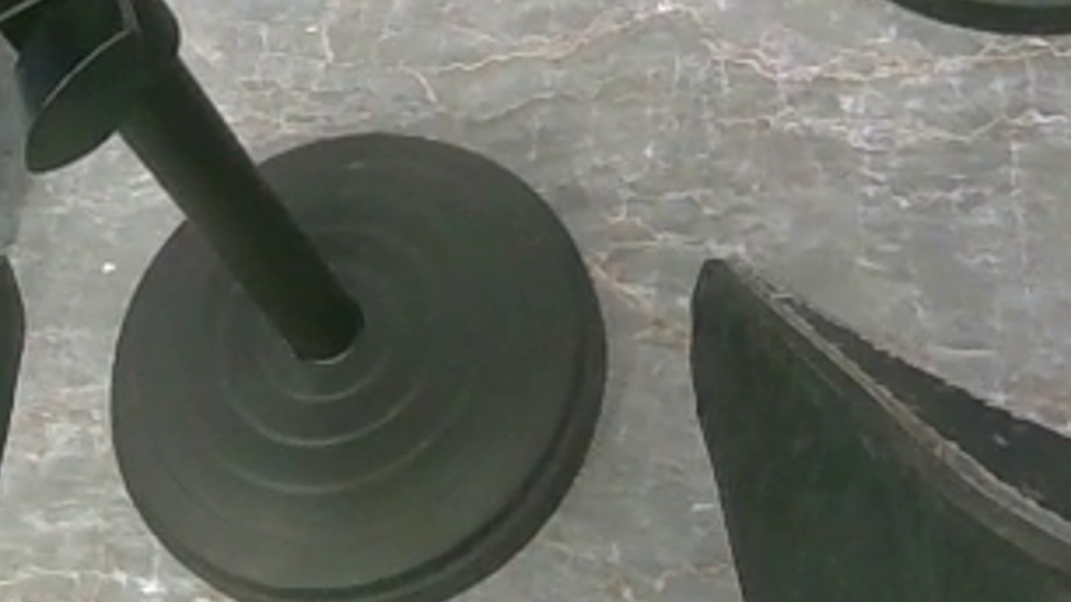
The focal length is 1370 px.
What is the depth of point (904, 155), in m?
0.300
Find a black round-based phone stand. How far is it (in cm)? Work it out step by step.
Location: (358, 484)
Endpoints: (160, 534), (561, 229)
Apparent size = √((561 - 160)² + (534 - 229)²) = 504 px
Actual size ≈ 10.9 cm
Distance from the camera = focal length × actual size / apparent size = 1370 × 10.9 / 504 = 29.6 cm
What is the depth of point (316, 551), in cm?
27.9
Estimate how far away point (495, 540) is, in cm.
27.5
